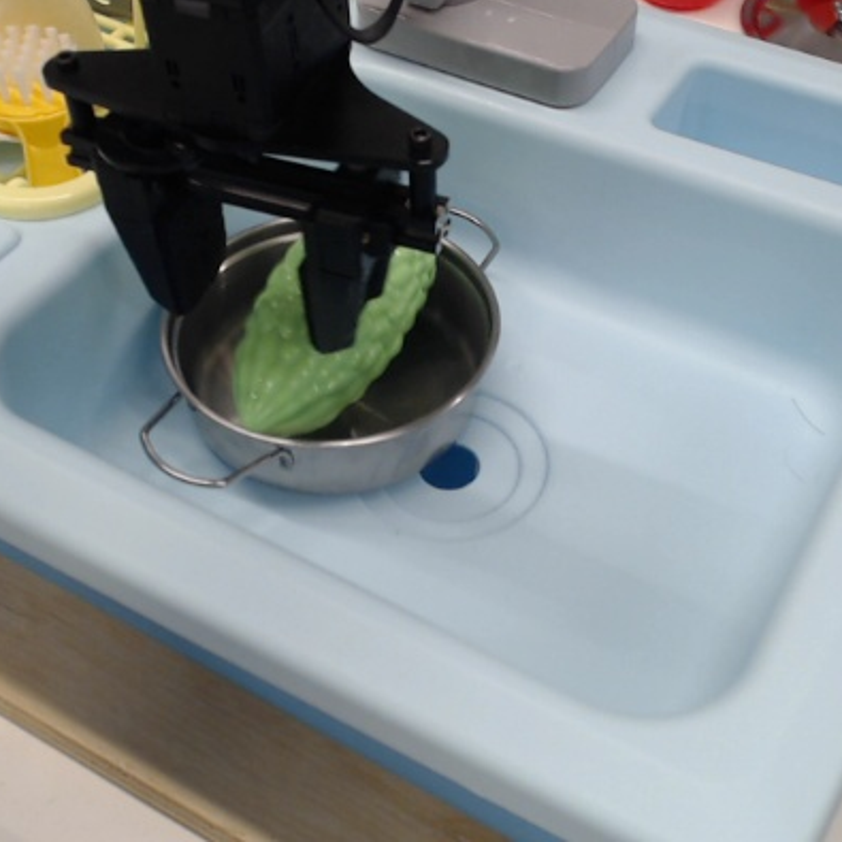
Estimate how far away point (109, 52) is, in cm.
31.5
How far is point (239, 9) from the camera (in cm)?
26.5
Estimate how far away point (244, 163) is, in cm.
31.2
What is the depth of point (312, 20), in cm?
29.2
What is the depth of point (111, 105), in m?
0.303
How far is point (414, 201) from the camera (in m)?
0.297
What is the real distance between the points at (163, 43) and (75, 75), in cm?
4.0
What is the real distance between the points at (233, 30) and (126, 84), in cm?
4.8
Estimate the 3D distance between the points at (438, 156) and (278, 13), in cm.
4.6
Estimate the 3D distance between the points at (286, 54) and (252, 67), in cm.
1.2
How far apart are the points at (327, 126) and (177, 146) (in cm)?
4.7
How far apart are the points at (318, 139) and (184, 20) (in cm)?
3.9
